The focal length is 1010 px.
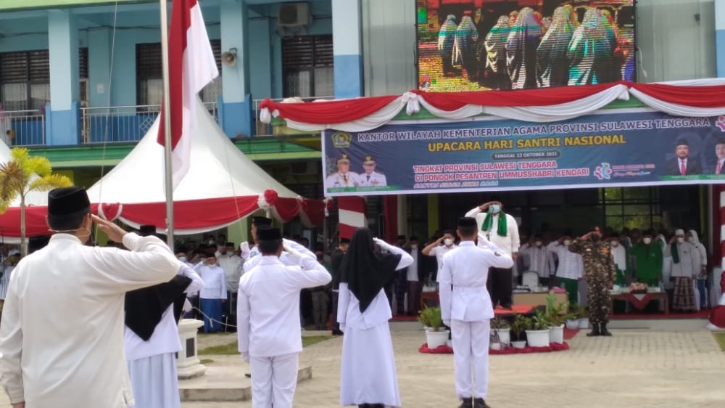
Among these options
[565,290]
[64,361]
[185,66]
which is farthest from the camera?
[565,290]

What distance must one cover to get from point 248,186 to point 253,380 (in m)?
10.5

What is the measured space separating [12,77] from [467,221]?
18.2 m

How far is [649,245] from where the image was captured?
19328mm

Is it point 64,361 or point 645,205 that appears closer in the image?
point 64,361

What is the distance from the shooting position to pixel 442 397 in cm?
1100

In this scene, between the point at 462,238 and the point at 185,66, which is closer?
the point at 462,238

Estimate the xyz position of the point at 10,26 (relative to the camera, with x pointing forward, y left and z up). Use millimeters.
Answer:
(24578, 8534, 4298)

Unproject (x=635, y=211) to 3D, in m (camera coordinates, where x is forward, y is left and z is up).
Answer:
(21.91, -5.90, -0.16)

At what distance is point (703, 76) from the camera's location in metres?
18.1

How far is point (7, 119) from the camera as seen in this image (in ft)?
80.4

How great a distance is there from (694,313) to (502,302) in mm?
5022

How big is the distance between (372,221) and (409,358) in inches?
342

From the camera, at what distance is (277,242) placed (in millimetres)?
8352

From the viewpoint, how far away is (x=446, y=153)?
17641mm

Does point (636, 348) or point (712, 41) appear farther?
point (712, 41)

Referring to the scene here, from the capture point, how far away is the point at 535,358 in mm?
14070

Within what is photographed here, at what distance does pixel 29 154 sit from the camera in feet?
75.6

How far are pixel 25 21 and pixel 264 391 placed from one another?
18.8m

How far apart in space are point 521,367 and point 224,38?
12281 mm

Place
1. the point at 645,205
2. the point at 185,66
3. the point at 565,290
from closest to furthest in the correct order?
1. the point at 185,66
2. the point at 565,290
3. the point at 645,205

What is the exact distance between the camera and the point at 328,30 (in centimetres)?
2347

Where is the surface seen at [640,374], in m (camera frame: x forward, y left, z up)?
(12.10, -3.32, -2.04)
